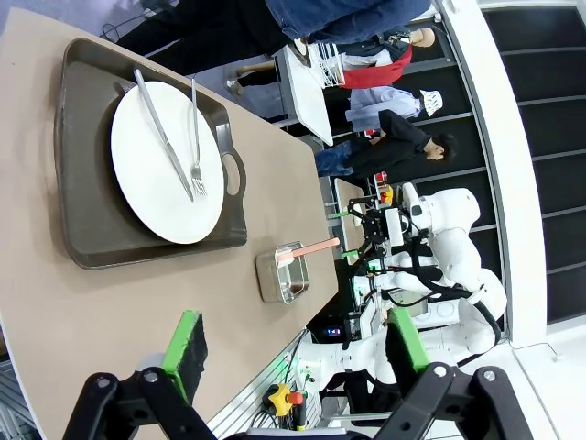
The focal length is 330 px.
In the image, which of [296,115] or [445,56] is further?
[445,56]

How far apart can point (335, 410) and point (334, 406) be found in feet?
0.069

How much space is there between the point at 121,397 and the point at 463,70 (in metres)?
4.266

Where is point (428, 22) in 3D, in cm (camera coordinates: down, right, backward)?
(-256.8, 172.2, -343.2)

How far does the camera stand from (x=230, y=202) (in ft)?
2.126

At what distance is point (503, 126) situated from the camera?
309.7 cm

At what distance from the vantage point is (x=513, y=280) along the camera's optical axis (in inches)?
123.08

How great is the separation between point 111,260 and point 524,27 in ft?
15.374

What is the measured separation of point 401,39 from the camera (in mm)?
2110

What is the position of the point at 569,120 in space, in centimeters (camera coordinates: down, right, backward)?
(-122.1, 324.9, -277.0)

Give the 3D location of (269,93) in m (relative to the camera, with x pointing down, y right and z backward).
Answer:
(-1.404, -0.242, -3.354)

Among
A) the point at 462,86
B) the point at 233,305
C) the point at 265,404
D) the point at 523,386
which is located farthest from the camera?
the point at 462,86

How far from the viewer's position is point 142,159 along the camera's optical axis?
0.422m

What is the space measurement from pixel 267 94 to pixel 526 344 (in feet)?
13.272

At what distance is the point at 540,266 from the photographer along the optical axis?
299.9cm

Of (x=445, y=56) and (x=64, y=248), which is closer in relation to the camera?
(x=64, y=248)

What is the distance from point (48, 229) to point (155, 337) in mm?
203

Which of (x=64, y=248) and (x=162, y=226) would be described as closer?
(x=64, y=248)

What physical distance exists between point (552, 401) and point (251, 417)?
2.244 meters

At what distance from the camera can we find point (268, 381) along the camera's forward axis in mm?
948

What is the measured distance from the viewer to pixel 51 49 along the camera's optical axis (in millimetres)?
295

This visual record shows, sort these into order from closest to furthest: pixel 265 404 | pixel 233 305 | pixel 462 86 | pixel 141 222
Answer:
pixel 141 222 < pixel 233 305 < pixel 265 404 < pixel 462 86

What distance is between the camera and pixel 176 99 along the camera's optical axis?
503 mm
